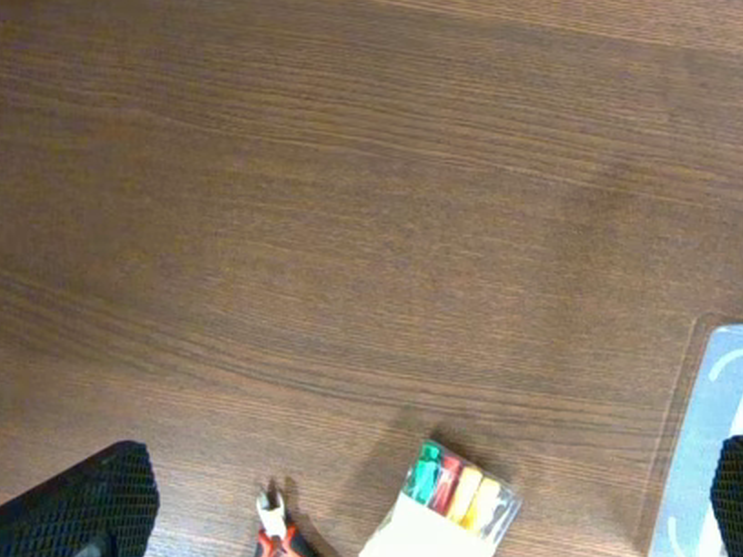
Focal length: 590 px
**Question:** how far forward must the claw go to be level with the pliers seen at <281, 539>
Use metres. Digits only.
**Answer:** 0.187

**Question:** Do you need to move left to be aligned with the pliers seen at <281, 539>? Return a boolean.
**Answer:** True

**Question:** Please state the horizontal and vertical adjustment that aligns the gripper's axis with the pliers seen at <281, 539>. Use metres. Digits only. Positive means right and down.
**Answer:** -0.099, 0.251

